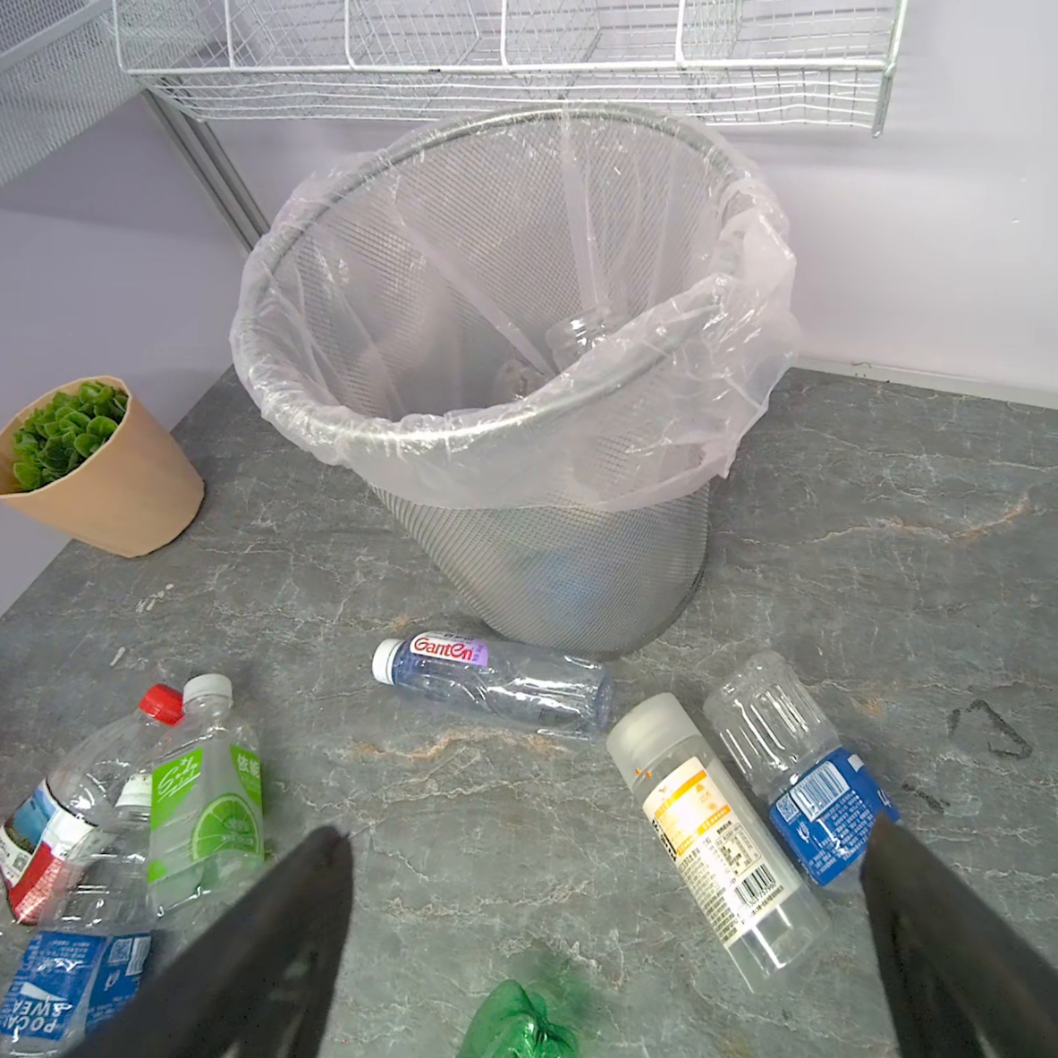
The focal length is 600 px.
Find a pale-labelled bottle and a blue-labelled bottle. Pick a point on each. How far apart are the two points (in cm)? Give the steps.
Pale-labelled bottle: pixel (715, 837), depth ≈ 34.6 cm
Blue-labelled bottle: pixel (822, 803), depth ≈ 34.4 cm
Offset across the image ≈ 6.4 cm
Depth offset = 34.6 - 34.4 = 0.2 cm
Straight-line distance = √(offset across the image² + depth offset²) = √(6.4² + 0.2²) = 6.4 cm
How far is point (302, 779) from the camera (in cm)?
46.3
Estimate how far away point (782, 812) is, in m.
0.355
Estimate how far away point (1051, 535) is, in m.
0.474
